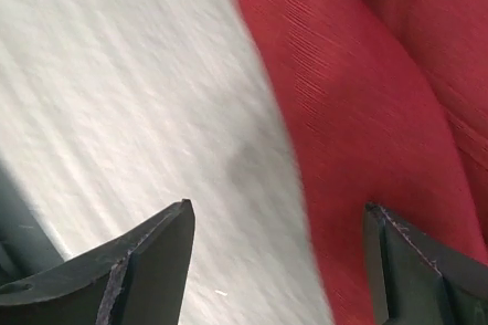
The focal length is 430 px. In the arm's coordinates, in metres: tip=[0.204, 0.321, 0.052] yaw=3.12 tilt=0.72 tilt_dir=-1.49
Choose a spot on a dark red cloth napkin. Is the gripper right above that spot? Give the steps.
Dark red cloth napkin: at (447, 42)
Spot straight below the gripper: (287, 192)
Offset right in the picture ≈ 0.062 m
Offset up in the picture ≈ 0.062 m
Picture right, in the arm's axes = (cos(yaw), sin(yaw)) = (cos(3.12), sin(3.12)) = (-1.000, 0.022)
Picture up, in the arm's axes = (-sin(yaw), cos(yaw)) = (-0.022, -1.000)
Move = offset right × picture right + offset up × picture up = 0.062 × (-1.000, 0.022) + 0.062 × (-0.022, -1.000) = (-0.063, -0.061) m
Target = tip + move = (0.204, 0.321) + (-0.063, -0.061) = (0.141, 0.260) m
Length of the move = √((-0.063)² + (-0.061)²) = 0.088 m
Lined up (within 0.02 m)? 0.088 ≥ 0.02, so no
